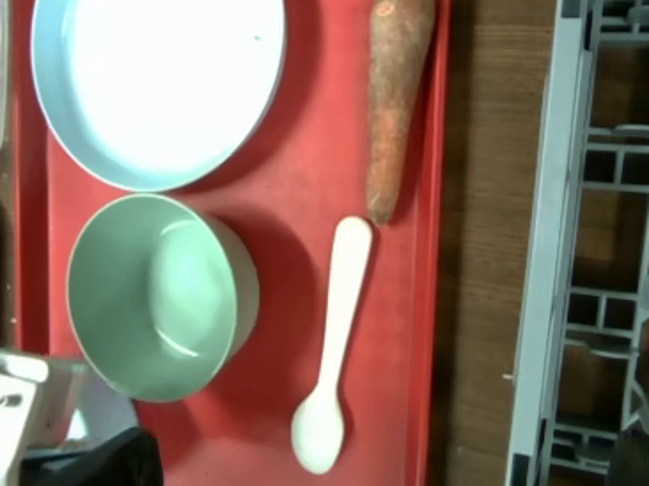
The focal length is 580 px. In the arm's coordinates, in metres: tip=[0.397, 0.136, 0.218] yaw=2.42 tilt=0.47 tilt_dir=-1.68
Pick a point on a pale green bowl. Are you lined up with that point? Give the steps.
Pale green bowl: pixel (162, 304)
Where the gripper would land: (502, 292)
Offset right in the image ≈ -0.221 m
Offset up in the image ≈ -0.018 m
Image right, in the arm's axes = (cos(yaw), sin(yaw)) = (cos(2.42), sin(2.42)) = (-0.751, 0.661)
Image up, in the arm's axes = (-sin(yaw), cos(yaw)) = (-0.661, -0.751)
Move = offset right × image right + offset up × image up = -0.221 × (-0.751, 0.661) + (-0.018) × (-0.661, -0.751) = (0.178, -0.133) m
Goal = tip + move = (0.397, 0.136) + (0.178, -0.133) = (0.575, 0.003) m
Length of the move = √(0.178² + (-0.133)²) = 0.222 m
Lined up (within 0.02 m)? 0.222 ≥ 0.02, so no
